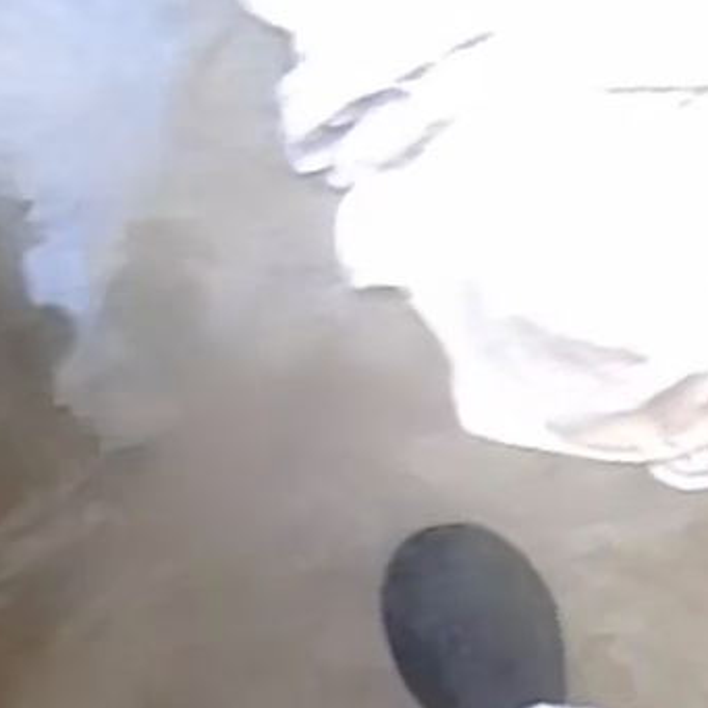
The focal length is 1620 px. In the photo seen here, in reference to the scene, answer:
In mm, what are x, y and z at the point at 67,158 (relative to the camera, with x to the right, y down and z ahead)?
(-189, -128, 1075)

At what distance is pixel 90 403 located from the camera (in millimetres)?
1090

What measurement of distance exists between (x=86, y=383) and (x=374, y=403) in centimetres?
19.5

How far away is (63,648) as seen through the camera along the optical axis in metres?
1.090

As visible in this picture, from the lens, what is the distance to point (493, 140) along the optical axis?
1.042 metres

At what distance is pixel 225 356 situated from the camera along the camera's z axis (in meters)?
1.099

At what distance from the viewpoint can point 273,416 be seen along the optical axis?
1103 mm

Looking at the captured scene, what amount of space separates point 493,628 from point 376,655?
0.274ft

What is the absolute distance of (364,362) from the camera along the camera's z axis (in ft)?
3.588

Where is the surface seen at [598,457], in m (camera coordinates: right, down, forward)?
(0.169, 0.072, 1.114)

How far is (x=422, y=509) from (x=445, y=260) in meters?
0.173

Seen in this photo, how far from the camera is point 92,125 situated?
1073 mm

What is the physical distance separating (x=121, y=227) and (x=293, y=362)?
0.146 metres

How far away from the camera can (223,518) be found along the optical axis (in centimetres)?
110.6

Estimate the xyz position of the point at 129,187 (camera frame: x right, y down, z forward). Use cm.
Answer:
(-14.9, -11.0, 108.1)

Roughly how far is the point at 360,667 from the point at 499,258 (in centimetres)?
29.7

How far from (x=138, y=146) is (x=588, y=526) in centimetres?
40.2

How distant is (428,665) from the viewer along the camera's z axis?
110.1 centimetres
